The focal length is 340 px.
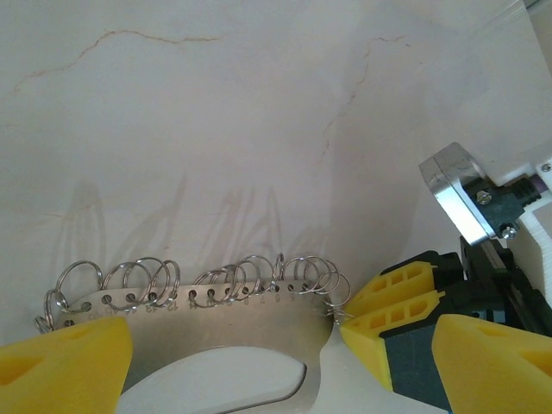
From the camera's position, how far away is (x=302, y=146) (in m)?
0.25

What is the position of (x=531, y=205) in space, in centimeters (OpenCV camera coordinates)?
(10.4, 0.0, 13.7)

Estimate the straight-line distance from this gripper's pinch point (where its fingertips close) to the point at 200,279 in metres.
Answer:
0.10

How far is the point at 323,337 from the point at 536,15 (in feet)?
2.58

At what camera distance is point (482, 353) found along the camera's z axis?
0.240ft

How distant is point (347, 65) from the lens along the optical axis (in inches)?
11.77

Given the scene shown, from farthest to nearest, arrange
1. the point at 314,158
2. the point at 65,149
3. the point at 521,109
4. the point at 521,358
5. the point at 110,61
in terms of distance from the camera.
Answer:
the point at 521,109 > the point at 314,158 > the point at 110,61 > the point at 65,149 > the point at 521,358

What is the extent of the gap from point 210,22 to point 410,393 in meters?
0.26

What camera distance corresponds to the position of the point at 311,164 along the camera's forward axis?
246 millimetres

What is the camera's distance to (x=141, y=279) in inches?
6.62

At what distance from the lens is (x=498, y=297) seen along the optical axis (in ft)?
0.52

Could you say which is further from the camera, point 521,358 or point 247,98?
point 247,98

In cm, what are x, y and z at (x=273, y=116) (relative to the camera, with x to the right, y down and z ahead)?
(-0.2, -6.3, 24.0)

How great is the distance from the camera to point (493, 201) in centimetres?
13.9

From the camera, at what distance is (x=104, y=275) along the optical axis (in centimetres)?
16.0

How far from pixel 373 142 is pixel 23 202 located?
0.25m

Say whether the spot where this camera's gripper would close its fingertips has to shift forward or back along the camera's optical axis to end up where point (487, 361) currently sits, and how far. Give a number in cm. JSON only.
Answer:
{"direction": "back", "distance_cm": 2.2}

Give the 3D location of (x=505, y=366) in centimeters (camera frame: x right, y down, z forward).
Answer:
(4.5, 3.1, 6.6)

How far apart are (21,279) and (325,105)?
225 millimetres

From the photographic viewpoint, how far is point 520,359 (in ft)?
0.22

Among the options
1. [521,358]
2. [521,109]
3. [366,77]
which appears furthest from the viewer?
[521,109]

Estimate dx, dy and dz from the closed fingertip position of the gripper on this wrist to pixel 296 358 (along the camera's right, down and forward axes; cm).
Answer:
(1.0, 5.4, 10.5)

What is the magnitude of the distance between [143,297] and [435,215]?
255mm

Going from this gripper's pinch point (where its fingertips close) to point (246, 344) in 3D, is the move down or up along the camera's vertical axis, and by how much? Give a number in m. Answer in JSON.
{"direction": "down", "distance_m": 0.041}

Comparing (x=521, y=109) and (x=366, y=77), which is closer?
(x=366, y=77)

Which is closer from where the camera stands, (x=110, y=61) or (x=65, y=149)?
(x=65, y=149)

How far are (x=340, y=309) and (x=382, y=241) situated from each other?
0.07m
